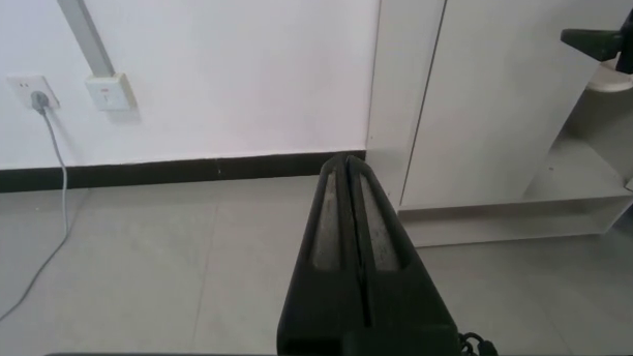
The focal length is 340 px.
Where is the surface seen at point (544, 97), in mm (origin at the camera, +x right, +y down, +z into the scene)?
(293, -103, 433)

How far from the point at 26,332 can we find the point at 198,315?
26.1 centimetres

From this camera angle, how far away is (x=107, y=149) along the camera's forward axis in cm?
67.5

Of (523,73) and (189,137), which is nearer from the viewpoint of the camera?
(523,73)

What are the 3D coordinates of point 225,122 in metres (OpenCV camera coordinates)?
(-0.178, -0.108, 0.663)

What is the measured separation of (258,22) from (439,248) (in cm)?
51.9

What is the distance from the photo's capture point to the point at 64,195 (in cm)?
70.2

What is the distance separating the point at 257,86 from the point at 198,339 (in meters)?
0.437

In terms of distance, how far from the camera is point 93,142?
0.661m

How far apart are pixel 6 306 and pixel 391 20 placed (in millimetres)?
759

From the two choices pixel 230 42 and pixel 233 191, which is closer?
pixel 230 42

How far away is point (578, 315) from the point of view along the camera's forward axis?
0.556m

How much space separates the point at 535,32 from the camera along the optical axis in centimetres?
37.3

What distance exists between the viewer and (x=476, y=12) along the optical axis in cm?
35.1

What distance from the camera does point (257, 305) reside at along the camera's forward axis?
55.9 cm

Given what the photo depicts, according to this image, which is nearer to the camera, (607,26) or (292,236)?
(607,26)

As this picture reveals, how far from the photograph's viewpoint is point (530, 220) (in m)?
0.674

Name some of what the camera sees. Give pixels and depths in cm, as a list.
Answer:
- cabinet (485, 94): 41.9 cm
